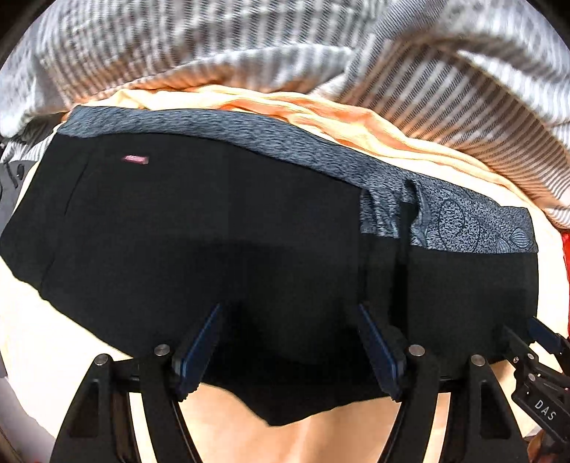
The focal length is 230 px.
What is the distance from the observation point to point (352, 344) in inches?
5.16

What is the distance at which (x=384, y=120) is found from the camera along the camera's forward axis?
0.592 feet

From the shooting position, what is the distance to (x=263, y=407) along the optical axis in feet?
0.41

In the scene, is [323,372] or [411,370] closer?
[411,370]

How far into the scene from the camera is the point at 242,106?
174 mm

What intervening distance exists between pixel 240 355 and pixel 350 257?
0.316 ft

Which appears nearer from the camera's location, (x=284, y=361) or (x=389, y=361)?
(x=389, y=361)

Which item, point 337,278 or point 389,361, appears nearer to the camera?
point 389,361

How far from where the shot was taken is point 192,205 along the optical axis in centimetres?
14.8

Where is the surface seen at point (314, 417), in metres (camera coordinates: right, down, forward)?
(0.022, 0.139, 0.127)

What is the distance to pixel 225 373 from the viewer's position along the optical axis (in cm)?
12.4

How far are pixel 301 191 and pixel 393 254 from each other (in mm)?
76

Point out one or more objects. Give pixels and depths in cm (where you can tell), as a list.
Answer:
- grey leaf-patterned band [467,225]
- black pants [220,229]: 14.4 cm
- peach bedsheet [323,438]

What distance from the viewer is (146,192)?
0.15 meters

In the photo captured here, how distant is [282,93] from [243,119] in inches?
1.88

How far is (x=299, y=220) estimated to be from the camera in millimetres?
145

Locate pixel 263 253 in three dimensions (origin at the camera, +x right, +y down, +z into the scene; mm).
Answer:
(-14, 14, 141)

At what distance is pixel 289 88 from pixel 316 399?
243 mm
